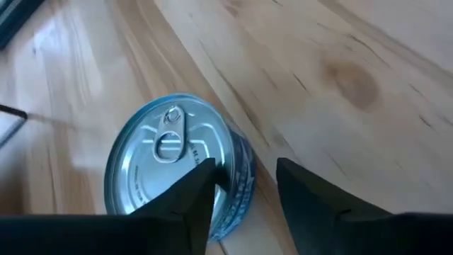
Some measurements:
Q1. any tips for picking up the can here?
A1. Grip it firmly around the sides and keep the fingers from catching on the lid.

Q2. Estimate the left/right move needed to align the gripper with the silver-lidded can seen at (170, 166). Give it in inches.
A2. left 1.6

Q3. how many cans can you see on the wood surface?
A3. Just one

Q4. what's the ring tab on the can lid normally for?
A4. It's pulled by hand to open the can.

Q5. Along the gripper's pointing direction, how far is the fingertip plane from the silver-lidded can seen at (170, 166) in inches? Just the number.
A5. 0.5

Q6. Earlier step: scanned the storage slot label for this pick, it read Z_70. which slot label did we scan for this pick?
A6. The scanned slot label was Z_70.

